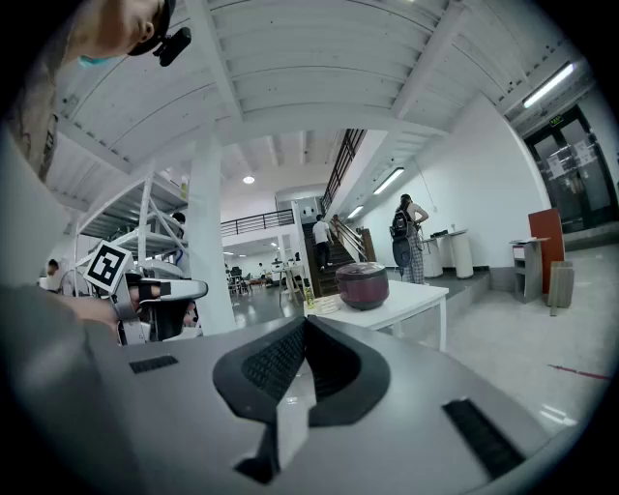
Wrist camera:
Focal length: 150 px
Depth to the spot at pixel (211, 159), please.
a. 1.9m
b. 1.3m
b.
Depth to the spot at pixel (289, 304), please.
a. 2.9m
b. 6.4m
a.
Depth to the spot at pixel (288, 190), please.
a. 19.2m
b. 5.2m
c. 12.4m
d. 8.0m
d.
Depth to the spot at pixel (183, 203), please.
a. 1.2m
b. 2.2m
a.
Depth to the spot at pixel (343, 236), please.
a. 4.9m
b. 3.3m
a.
Depth to the spot at pixel (273, 182), please.
a. 7.7m
b. 11.5m
c. 5.2m
d. 3.5m
a.
Can you tell how far the spot at pixel (234, 306) is from the camera?
a. 5.9m
b. 3.4m
b.
